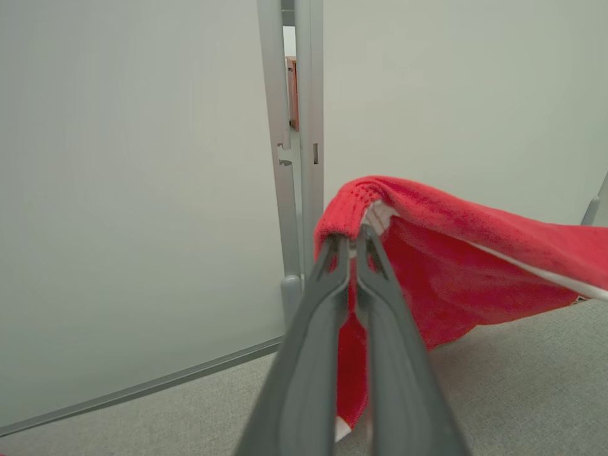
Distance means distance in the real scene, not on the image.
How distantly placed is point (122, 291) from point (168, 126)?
10.74 inches

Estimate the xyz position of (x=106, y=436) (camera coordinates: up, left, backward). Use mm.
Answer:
(-186, 175, -292)

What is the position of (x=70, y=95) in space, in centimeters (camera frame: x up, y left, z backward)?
(15.9, 28.0, -38.9)

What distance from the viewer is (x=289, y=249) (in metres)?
0.58

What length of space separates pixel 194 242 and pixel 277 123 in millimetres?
230

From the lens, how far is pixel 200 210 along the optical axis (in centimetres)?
49.8

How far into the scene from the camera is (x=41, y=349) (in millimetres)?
526

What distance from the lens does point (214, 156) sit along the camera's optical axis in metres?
0.47

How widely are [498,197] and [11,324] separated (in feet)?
3.04

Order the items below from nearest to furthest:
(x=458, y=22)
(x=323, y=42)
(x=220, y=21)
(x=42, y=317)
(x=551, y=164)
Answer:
1. (x=220, y=21)
2. (x=323, y=42)
3. (x=458, y=22)
4. (x=42, y=317)
5. (x=551, y=164)

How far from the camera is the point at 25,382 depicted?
542mm

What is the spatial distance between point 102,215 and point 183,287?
0.17 metres

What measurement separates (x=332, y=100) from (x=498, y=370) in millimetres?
418

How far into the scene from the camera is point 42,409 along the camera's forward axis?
0.57 meters

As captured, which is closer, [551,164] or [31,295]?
[31,295]

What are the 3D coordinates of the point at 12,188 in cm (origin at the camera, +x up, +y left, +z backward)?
(5.0, 36.8, -41.7)

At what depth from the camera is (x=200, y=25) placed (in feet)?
1.28

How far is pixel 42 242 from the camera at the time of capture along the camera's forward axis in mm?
456

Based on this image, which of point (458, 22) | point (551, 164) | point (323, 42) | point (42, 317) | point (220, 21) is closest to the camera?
point (220, 21)

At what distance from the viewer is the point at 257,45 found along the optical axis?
0.41 meters

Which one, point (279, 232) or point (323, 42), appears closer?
point (323, 42)

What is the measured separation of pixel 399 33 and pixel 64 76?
0.45 meters
